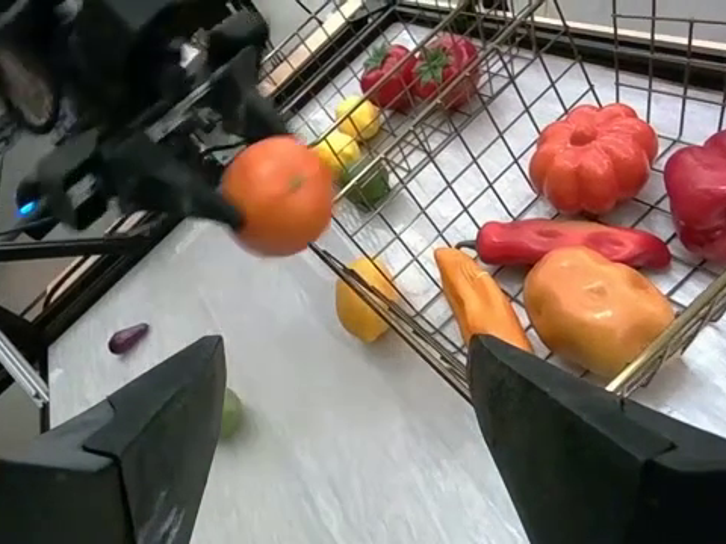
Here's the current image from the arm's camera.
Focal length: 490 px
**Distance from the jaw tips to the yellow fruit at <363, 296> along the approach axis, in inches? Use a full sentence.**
Along the tool axis, the yellow fruit at <363, 296> sits beyond the tool tip by 6.8 inches.

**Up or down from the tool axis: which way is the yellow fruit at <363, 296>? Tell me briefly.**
Move down.

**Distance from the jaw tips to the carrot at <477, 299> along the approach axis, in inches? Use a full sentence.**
Along the tool axis, the carrot at <477, 299> sits beyond the tool tip by 8.9 inches.

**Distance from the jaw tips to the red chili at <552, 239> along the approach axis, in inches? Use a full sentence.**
Along the tool axis, the red chili at <552, 239> sits beyond the tool tip by 9.4 inches.

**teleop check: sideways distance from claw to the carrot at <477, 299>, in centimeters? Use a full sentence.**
Lining my fingers up with the carrot at <477, 299> takes a sideways move of 11.5 centimeters to the right.

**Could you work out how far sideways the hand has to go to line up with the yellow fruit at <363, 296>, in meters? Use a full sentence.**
Laterally, the yellow fruit at <363, 296> lies away from the gripper tips by 0.027 meters to the right.

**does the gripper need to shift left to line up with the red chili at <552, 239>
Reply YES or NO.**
NO

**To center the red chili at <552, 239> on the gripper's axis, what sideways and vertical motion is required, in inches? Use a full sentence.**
The gripper should go 6.6 inches to the right and 1.7 inches down.

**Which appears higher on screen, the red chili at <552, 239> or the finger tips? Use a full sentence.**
The red chili at <552, 239> is higher in the frame.

